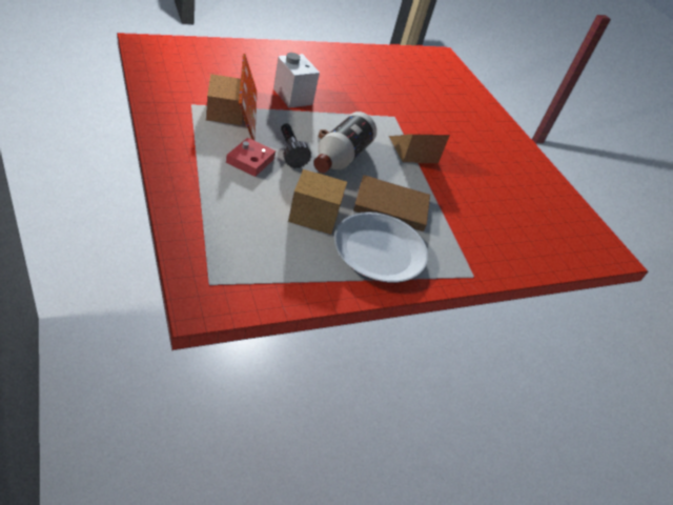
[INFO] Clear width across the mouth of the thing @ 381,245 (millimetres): 143 mm
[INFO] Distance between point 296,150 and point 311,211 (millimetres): 148 mm
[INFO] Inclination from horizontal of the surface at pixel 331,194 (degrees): 0 deg
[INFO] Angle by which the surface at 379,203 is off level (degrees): 0 deg
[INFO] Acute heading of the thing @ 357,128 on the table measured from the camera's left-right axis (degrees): 61 deg
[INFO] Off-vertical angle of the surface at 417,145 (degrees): 0 deg
